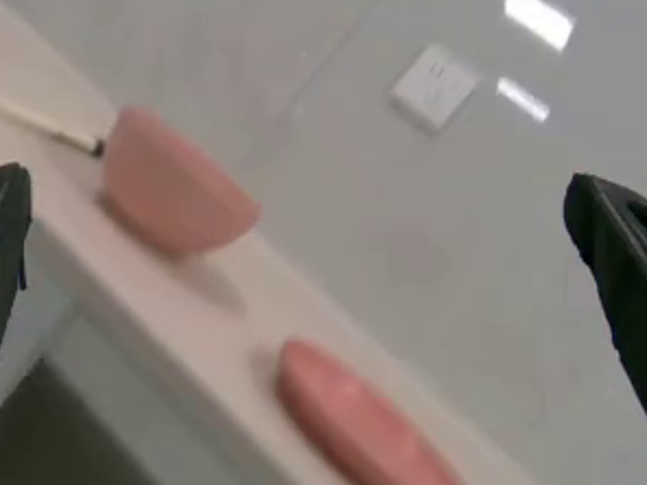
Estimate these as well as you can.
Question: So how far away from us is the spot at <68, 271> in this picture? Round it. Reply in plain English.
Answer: The spot at <68, 271> has a depth from the camera of 43 centimetres.

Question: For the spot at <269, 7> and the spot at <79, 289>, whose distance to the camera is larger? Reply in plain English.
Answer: Of the spot at <269, 7> and the spot at <79, 289>, the camera is farther from the spot at <269, 7>.

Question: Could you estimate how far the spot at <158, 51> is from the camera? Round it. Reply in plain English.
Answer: From the lens, the spot at <158, 51> is about 108 centimetres away.

